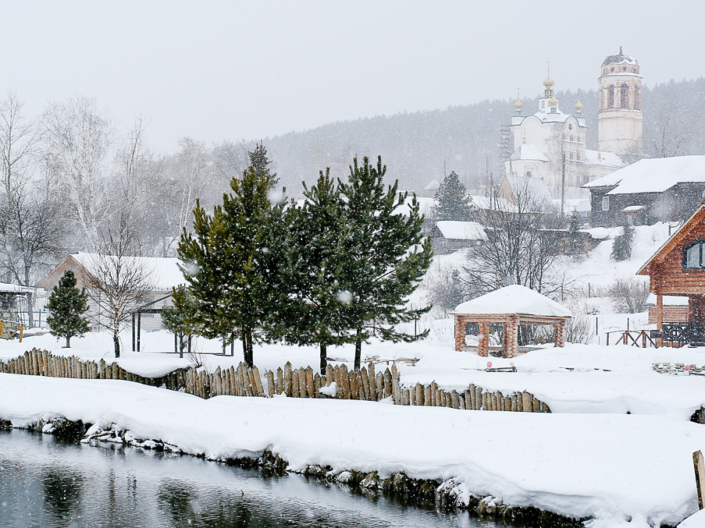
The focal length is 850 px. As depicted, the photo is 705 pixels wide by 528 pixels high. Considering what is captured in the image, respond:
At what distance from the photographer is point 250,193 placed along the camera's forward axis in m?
23.4

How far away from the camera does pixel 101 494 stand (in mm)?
15598

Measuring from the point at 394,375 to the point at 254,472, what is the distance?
15.7 ft

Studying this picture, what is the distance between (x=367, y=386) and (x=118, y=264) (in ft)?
56.5

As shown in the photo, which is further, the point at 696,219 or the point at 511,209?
the point at 511,209

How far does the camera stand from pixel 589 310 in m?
56.1

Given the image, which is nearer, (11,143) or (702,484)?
(702,484)

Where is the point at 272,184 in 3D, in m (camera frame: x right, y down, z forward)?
(-4.38, -4.38, 46.86)

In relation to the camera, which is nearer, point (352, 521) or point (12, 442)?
point (352, 521)

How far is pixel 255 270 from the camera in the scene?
889 inches

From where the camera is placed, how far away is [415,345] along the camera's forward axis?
40.0 metres

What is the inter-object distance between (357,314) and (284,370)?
95.0 inches

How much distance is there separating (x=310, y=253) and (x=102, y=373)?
760 cm

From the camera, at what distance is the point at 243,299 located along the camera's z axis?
73.2ft

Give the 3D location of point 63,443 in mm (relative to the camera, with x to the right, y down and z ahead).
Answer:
(-7124, 4430, 20805)

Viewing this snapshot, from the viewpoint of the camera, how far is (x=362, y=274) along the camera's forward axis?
2239cm

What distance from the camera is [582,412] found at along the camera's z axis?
18180 mm

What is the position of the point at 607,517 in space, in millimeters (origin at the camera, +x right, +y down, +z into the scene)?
(3867, 3849, 13130)

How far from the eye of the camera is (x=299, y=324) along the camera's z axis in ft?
74.3

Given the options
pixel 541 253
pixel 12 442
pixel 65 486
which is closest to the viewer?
pixel 65 486

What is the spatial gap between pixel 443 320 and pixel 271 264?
32681 millimetres

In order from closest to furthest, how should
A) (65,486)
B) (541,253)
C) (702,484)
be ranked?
(702,484), (65,486), (541,253)

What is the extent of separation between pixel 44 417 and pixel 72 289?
12.6 metres
